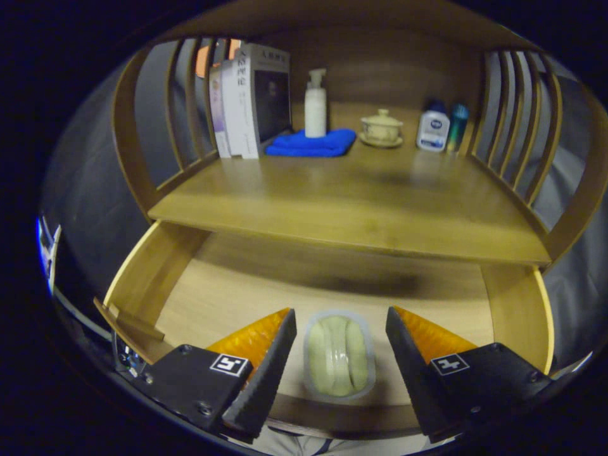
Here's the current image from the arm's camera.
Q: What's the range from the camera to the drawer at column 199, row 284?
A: 279 mm
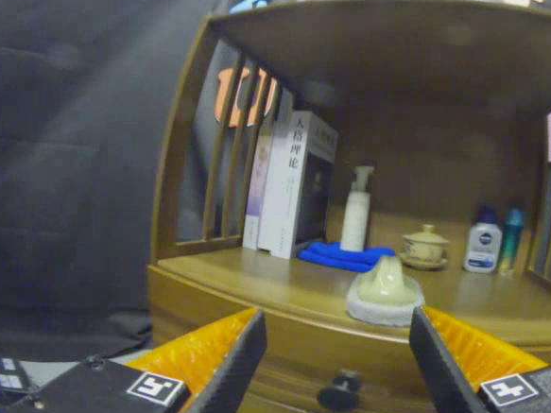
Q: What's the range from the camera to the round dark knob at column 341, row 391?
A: 199 mm
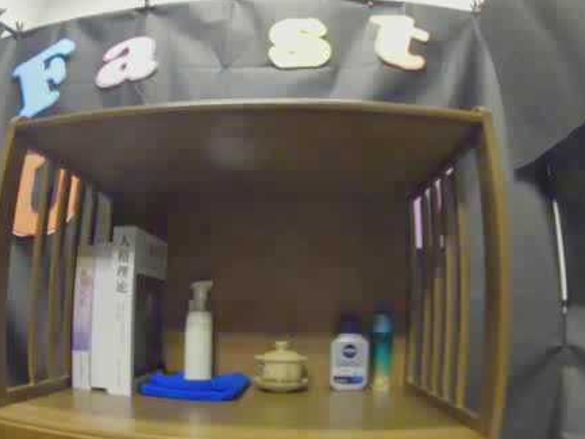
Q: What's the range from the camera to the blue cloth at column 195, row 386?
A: 540 mm
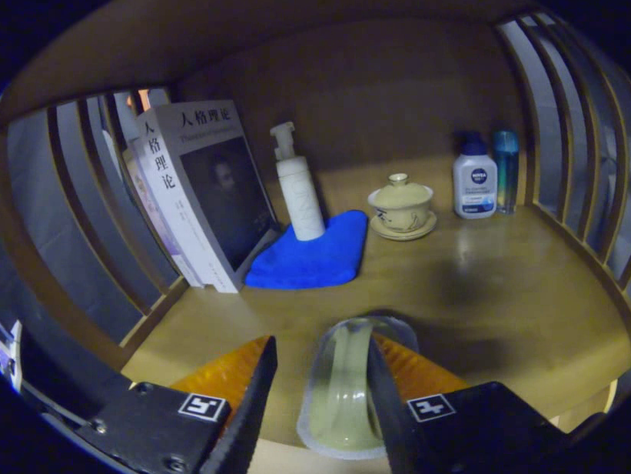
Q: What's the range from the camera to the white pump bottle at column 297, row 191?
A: 317 mm
